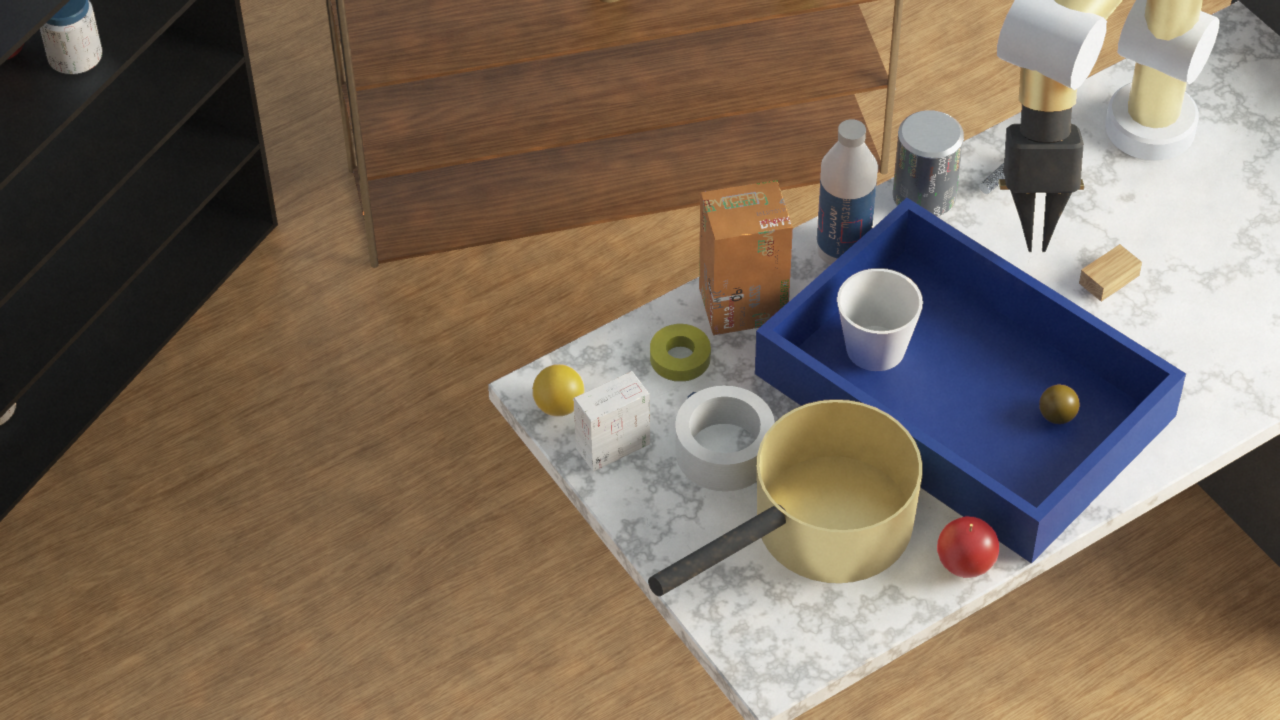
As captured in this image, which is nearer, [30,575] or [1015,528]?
[1015,528]

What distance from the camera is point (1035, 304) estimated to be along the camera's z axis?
297.3cm

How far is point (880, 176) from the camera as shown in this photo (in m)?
4.347

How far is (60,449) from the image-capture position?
400.5 centimetres

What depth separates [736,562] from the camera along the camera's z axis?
2.824m

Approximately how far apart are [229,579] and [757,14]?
1.135m

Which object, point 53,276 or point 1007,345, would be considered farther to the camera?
point 53,276

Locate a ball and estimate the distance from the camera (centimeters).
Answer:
(1059,404), 289.9 centimeters

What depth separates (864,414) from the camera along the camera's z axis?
2841mm

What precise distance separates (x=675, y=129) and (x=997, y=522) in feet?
5.606

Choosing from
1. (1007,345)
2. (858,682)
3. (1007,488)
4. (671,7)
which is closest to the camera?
(1007,488)

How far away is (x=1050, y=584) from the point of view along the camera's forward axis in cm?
384.9

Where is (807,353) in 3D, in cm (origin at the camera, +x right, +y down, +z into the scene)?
(18.5, -0.7, 299.5)

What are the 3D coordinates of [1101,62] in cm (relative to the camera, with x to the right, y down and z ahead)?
(76.8, -49.5, 450.3)

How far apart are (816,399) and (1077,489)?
303 mm

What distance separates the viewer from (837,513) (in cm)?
285.7

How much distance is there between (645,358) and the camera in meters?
2.997

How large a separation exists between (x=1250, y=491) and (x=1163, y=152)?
84.1 cm
